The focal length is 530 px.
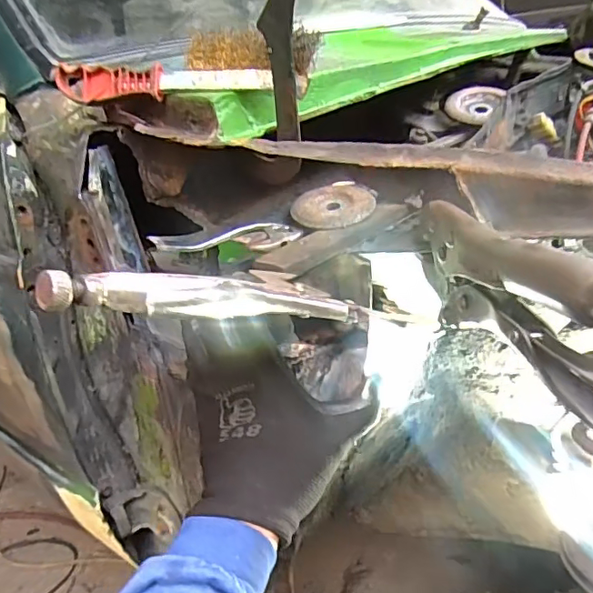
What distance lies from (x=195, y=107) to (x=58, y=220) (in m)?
0.207

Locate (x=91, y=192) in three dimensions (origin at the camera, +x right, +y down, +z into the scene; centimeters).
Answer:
(-18.5, -9.4, 48.1)

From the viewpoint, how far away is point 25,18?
1.769 feet

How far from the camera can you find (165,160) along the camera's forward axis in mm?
503

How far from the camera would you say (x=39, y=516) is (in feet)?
4.762

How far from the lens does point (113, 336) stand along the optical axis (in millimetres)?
547

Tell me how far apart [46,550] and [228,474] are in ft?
3.966

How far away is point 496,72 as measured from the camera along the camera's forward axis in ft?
2.932

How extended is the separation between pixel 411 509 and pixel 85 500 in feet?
1.468

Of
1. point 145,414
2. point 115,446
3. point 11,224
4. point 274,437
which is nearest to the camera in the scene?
point 274,437

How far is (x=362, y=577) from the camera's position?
46.08 inches

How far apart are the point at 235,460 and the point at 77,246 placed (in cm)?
28.3

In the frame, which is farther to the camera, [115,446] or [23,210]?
[115,446]

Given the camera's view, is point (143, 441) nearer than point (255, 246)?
No

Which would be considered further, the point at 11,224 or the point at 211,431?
the point at 11,224

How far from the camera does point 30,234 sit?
51.4 cm

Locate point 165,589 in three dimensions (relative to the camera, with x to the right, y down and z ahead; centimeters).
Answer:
(-7.6, 17.0, 30.9)

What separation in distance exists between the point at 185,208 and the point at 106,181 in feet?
0.261

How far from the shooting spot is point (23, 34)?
0.526 meters

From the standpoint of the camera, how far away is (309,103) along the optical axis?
489 mm

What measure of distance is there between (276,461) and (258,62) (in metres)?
0.305

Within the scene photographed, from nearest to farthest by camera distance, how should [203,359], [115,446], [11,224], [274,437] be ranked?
[274,437] < [203,359] < [11,224] < [115,446]

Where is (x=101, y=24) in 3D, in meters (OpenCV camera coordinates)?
(-0.204, -0.285, 0.559)
